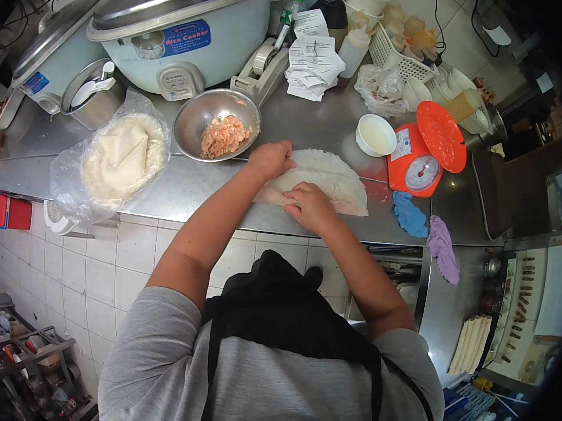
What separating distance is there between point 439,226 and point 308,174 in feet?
1.316

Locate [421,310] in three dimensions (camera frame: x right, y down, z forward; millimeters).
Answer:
(401, 273, 460)

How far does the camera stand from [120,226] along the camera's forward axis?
1.122 meters

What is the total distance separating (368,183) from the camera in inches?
18.96

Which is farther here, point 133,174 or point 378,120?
point 378,120

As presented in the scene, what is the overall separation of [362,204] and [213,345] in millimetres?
398

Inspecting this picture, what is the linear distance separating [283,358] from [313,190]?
28.8cm

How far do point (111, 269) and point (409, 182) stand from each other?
5.343ft

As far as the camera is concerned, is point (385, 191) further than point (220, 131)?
Yes

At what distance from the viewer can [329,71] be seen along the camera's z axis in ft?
1.400

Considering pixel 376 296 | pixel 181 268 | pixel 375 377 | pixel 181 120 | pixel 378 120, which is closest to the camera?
pixel 375 377

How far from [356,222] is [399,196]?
0.135 meters

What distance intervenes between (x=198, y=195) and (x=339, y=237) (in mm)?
285

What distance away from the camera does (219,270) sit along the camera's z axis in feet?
3.899

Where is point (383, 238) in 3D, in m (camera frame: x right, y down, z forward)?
(0.244, 0.066, 0.467)

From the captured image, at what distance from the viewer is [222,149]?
426 mm

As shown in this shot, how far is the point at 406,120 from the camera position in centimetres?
54.3

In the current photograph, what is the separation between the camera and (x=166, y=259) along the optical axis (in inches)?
9.84

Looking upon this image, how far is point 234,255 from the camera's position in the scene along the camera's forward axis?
1.187 m

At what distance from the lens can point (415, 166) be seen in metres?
0.432

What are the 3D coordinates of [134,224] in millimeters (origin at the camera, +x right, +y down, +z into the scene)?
(-936, 91, 1148)

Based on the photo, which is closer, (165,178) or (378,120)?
(165,178)

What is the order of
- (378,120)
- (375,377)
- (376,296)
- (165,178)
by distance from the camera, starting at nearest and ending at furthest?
1. (375,377)
2. (376,296)
3. (165,178)
4. (378,120)
